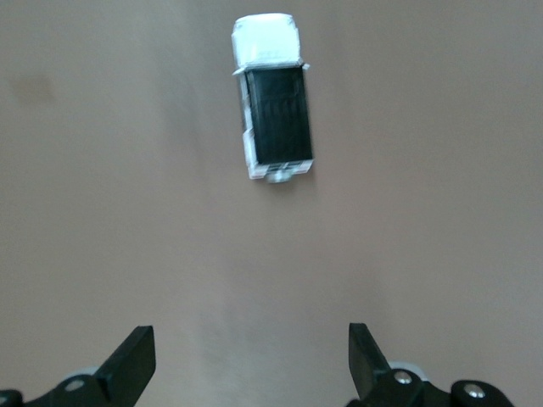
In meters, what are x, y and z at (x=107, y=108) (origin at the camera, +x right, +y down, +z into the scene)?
(-0.136, -0.080, 0.267)

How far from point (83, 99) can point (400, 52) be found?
10.77 inches

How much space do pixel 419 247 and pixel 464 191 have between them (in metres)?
0.07

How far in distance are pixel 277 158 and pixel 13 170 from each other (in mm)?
213

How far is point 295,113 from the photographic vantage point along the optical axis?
0.24 meters

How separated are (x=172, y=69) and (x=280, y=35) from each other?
0.10 meters

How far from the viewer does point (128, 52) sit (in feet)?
0.87

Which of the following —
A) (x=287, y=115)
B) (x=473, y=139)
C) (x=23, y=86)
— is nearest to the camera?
(x=287, y=115)

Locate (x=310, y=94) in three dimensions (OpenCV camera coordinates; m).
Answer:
(0.031, -0.098, 0.285)

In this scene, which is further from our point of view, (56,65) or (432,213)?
(432,213)

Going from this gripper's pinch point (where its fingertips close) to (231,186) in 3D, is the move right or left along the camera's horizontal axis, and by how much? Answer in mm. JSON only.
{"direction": "left", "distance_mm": 26}

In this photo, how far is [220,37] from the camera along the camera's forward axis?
273 mm

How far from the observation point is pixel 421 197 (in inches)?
11.85

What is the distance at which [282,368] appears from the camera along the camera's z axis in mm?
296

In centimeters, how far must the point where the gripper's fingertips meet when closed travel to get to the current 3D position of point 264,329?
13.6

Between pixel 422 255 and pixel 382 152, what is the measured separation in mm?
103

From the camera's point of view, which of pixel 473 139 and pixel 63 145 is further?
pixel 473 139

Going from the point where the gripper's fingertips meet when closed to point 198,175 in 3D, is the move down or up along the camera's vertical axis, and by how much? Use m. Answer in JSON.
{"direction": "up", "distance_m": 0.089}

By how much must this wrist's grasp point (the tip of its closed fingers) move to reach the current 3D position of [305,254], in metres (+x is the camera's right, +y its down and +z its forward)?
(0.038, -0.020, 0.128)

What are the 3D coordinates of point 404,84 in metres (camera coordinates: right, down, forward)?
(0.117, -0.110, 0.293)

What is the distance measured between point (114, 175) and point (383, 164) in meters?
0.23

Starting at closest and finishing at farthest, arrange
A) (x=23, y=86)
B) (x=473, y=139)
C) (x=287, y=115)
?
(x=287, y=115)
(x=23, y=86)
(x=473, y=139)

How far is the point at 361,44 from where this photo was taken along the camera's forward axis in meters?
0.29

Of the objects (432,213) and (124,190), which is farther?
(432,213)

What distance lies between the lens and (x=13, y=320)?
269mm

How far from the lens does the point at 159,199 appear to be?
276 millimetres

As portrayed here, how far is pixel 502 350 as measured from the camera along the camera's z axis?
319 mm
